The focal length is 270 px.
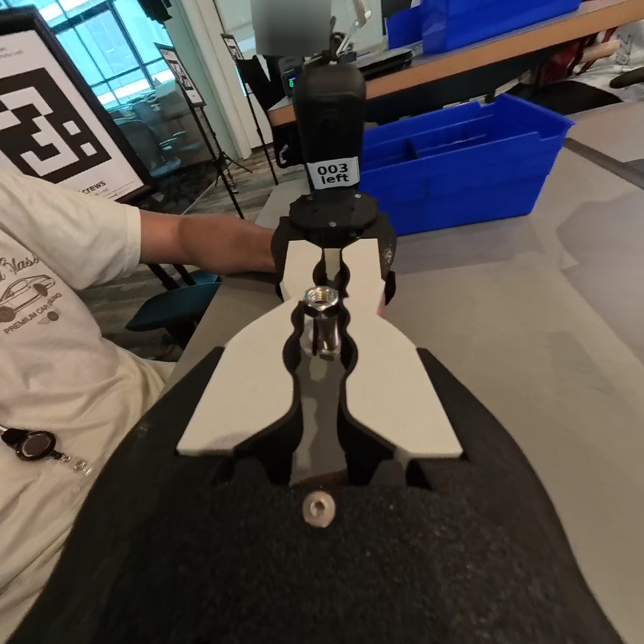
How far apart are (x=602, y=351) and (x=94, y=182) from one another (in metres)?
0.856

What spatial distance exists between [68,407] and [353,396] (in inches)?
17.05

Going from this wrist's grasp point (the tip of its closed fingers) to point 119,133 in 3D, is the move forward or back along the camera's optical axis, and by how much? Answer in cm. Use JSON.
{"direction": "forward", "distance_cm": 44.2}

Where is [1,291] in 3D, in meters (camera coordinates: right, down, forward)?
(-0.373, -0.035, 0.315)

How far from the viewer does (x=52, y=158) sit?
52.0cm

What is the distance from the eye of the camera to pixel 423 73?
559 millimetres

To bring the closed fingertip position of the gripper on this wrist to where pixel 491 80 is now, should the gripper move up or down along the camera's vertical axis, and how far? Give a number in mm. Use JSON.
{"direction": "up", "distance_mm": 512}

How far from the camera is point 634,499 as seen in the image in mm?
153

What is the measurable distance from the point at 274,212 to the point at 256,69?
1.990m

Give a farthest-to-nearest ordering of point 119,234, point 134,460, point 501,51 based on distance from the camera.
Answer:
1. point 501,51
2. point 119,234
3. point 134,460

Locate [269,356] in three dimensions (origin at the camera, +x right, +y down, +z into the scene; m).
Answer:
(-0.017, 0.011, 0.090)

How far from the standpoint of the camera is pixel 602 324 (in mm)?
231

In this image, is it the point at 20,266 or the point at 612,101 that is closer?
the point at 20,266

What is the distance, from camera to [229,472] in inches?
2.46

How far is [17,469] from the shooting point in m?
0.295

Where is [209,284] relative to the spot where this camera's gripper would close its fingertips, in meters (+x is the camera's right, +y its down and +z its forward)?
(-0.213, -0.062, 0.368)

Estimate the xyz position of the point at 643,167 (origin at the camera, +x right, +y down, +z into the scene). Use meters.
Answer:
(0.444, -0.213, 0.373)

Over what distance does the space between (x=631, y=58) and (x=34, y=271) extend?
1.621m

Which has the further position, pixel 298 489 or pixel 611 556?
pixel 611 556

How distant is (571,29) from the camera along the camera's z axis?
0.502 metres

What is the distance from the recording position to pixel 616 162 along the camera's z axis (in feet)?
1.301

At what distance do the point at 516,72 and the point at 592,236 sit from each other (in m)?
0.518

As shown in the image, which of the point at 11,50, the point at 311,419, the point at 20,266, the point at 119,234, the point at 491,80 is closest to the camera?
the point at 311,419

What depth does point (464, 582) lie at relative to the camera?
41 mm

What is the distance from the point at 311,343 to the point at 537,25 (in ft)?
2.740

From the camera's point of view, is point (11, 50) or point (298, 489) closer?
point (298, 489)

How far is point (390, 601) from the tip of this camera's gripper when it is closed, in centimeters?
11.6
